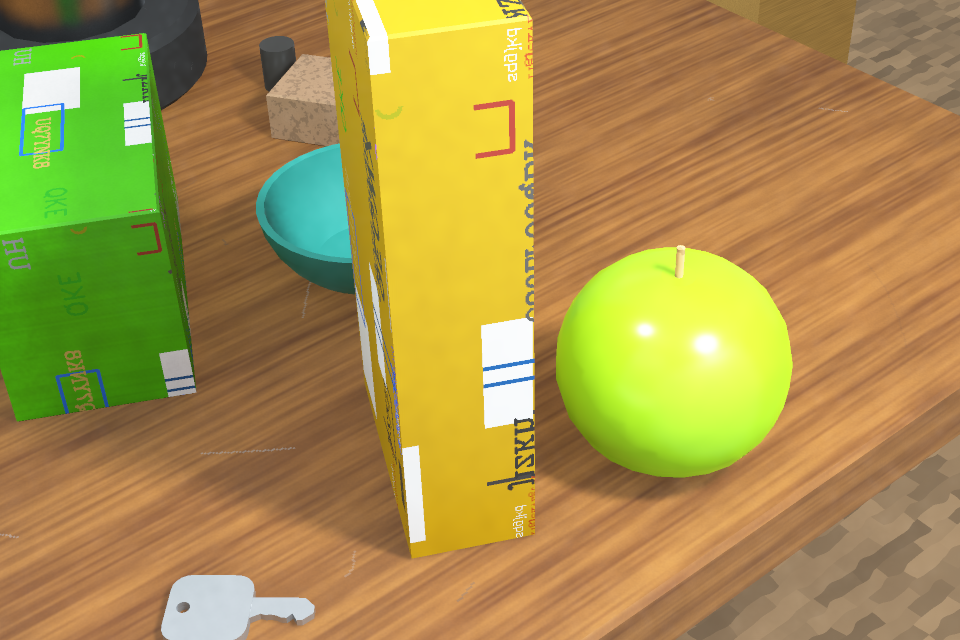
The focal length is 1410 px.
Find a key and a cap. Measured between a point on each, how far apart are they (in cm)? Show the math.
Key: pixel (225, 608), depth ≈ 40.5 cm
Cap: pixel (276, 58), depth ≈ 63.3 cm
Offset in the image plane ≈ 20.1 cm
Depth offset = 63.3 - 40.5 = 22.8 cm
Total distance = √(offset in the image plane² + depth offset²) = √(20.1² + 22.8²) = 30.4 cm
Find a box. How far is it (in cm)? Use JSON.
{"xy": [88, 232], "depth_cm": 43.6}
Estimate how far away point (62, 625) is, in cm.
40.6
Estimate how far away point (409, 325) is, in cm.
36.7
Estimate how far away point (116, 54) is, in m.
0.52
